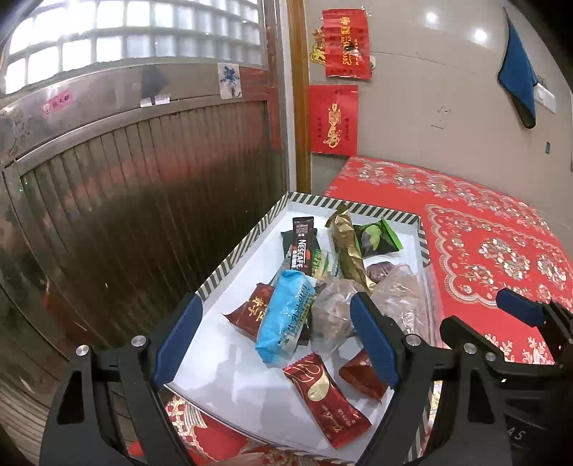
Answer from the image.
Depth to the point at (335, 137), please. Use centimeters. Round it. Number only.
71

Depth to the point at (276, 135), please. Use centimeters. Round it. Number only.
64

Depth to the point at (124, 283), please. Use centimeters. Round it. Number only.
30

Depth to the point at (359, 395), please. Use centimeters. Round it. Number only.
14

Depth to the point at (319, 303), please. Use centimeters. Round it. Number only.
18

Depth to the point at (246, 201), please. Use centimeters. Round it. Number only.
59

